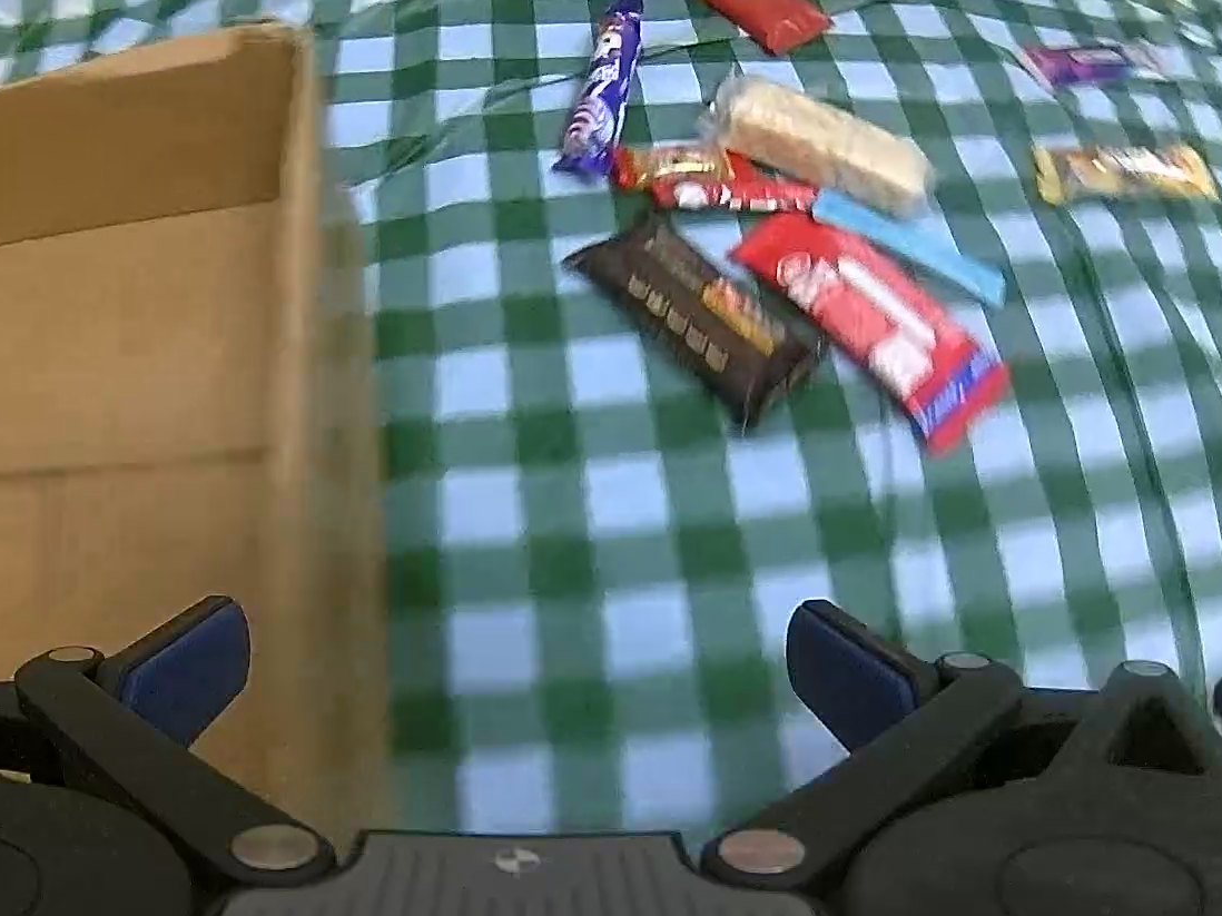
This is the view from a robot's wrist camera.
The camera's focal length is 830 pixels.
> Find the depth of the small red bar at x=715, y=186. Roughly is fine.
Approx. 0.38 m.
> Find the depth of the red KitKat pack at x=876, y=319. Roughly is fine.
Approx. 0.35 m.
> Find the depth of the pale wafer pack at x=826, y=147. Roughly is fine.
Approx. 0.37 m.
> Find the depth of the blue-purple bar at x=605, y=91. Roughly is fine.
Approx. 0.39 m.
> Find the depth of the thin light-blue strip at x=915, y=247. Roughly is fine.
Approx. 0.37 m.
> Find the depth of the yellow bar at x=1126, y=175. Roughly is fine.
Approx. 0.36 m.
